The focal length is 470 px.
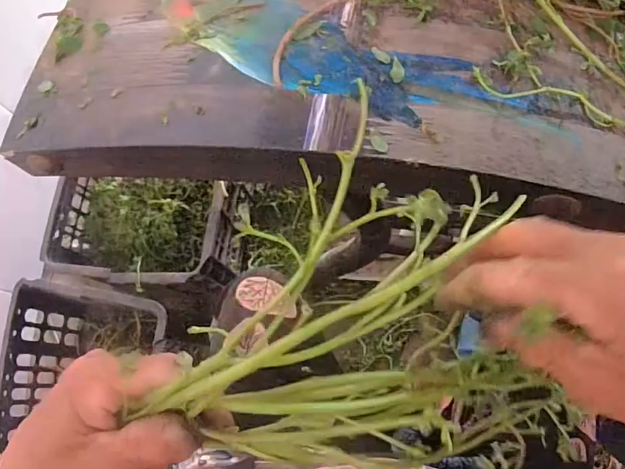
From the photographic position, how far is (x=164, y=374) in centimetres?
17.2

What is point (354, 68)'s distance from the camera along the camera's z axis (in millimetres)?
256

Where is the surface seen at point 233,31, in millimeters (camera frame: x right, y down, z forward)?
(-50, -132, 279)

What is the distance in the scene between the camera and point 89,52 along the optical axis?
299 mm

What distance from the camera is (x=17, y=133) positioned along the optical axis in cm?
28.6

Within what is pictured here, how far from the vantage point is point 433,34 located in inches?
10.07

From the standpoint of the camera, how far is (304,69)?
26.1 centimetres

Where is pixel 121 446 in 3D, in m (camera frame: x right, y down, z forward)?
(-0.081, 0.086, 0.170)

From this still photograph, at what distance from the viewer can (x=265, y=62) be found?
0.868ft

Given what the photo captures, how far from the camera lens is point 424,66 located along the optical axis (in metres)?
0.25

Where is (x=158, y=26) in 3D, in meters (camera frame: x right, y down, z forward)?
(-0.105, -0.149, 0.292)

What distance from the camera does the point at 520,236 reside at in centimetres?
17.8
